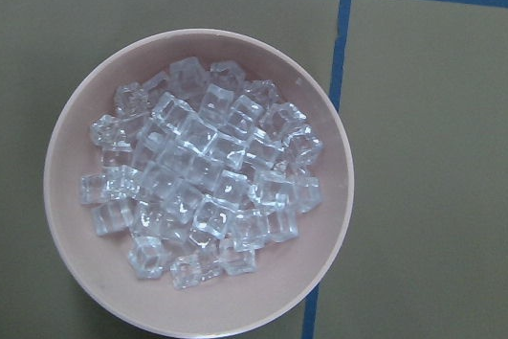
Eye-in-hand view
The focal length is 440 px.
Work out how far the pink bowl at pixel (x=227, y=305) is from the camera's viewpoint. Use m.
0.316 m
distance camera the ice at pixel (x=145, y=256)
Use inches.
13.2 in
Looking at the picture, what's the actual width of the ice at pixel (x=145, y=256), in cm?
2.7 cm
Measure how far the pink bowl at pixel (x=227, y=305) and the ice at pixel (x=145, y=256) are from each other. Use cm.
7.0 cm
